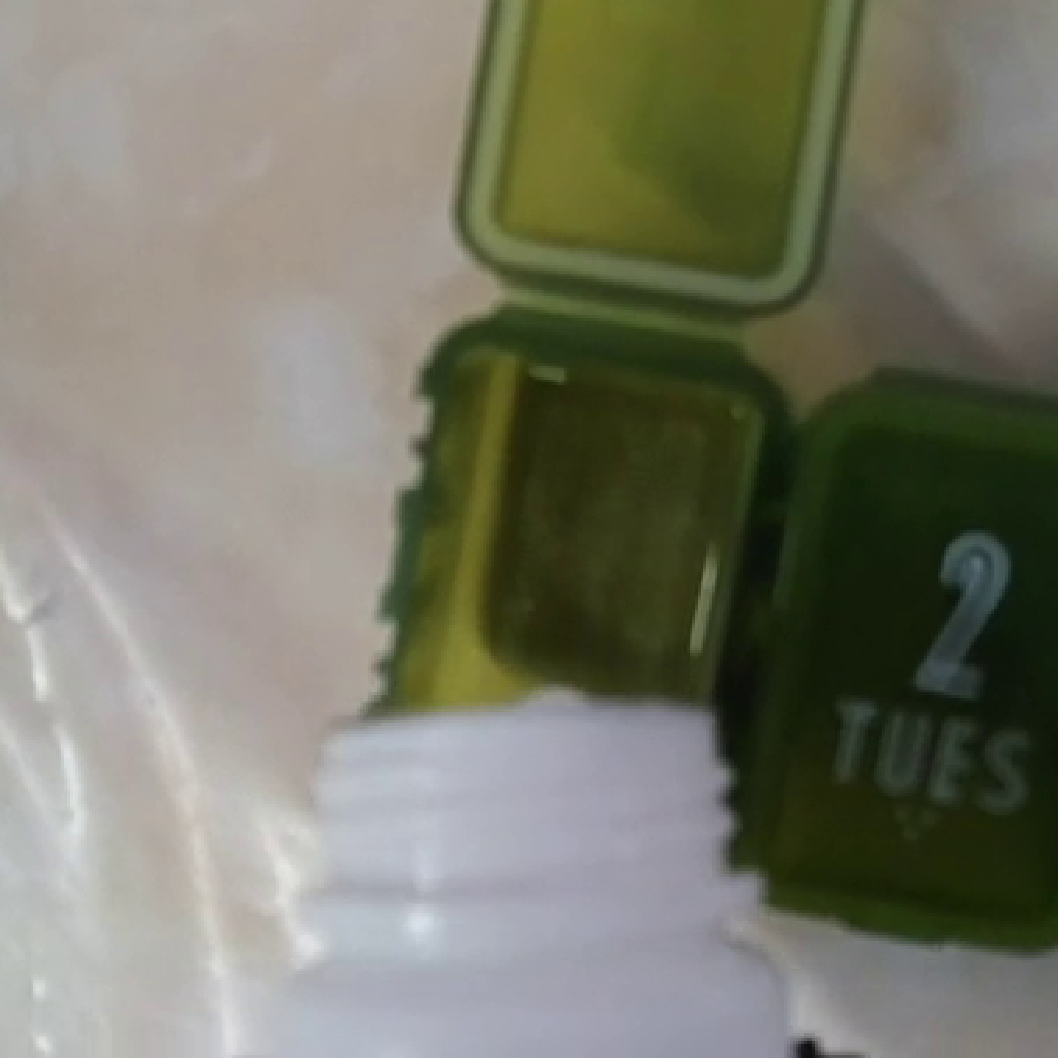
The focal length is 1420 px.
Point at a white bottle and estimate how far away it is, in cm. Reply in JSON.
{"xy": [531, 897], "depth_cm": 7.6}
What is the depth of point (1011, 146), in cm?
12.2
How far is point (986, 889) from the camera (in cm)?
10.0
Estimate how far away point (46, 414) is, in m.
0.141
